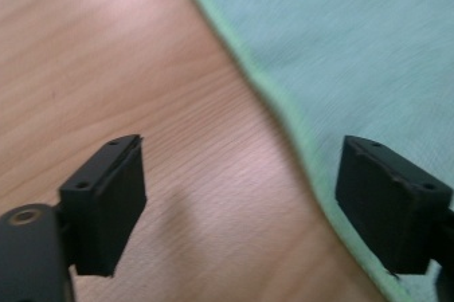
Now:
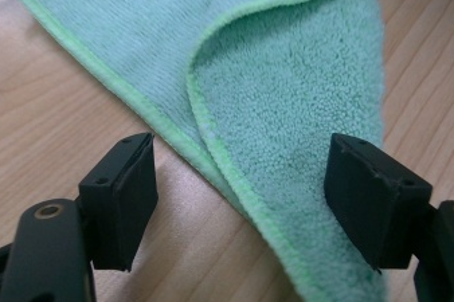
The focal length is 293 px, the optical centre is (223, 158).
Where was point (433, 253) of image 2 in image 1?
on the gripper
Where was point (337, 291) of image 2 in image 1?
out of view
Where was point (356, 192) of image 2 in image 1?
on the gripper
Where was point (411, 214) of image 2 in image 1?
on the gripper
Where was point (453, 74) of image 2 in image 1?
out of view
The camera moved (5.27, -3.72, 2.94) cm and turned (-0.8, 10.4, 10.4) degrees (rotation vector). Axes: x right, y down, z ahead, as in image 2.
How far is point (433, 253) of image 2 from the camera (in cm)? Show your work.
Same point in image 1: it moves with the camera, so can't triangulate
Depth by eye ~ 6.5 cm
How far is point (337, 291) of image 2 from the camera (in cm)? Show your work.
Same point in image 1: out of view, so can't triangulate
Depth by eye ~ 8.5 cm
